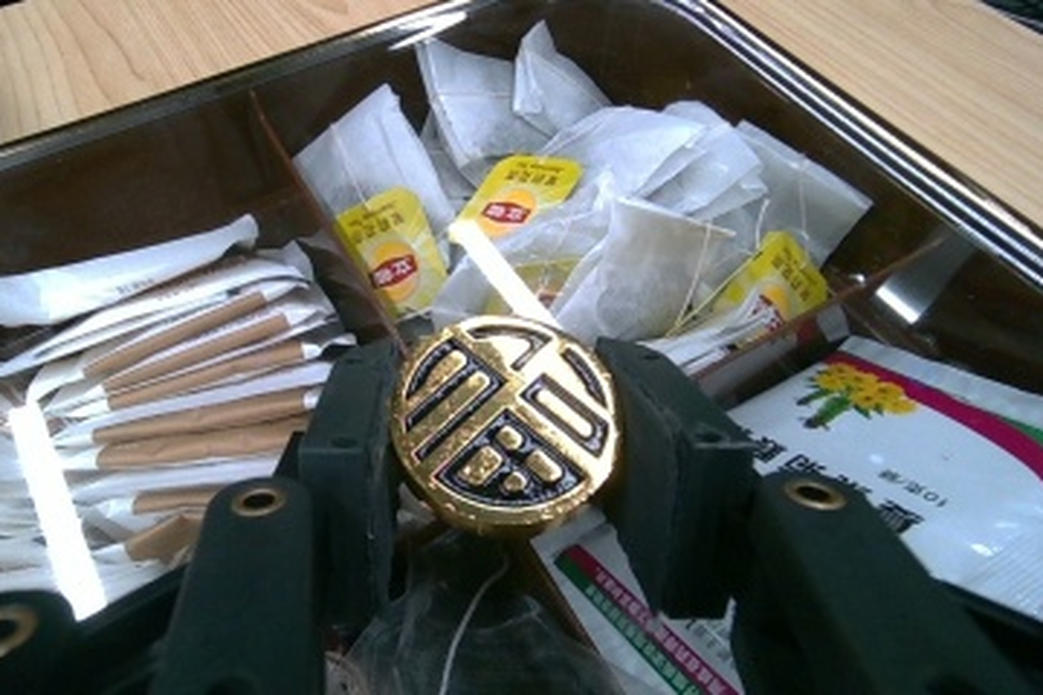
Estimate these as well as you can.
**Question:** What would you say the width of the gold disc at pixel column 505, row 409 is?
a) 0.015 meters
b) 0.028 meters
**Answer:** b) 0.028 meters

**Question:** What is the distance between the camera and the gold disc at pixel column 505, row 409?
a) 0.051 meters
b) 0.080 meters
**Answer:** b) 0.080 meters

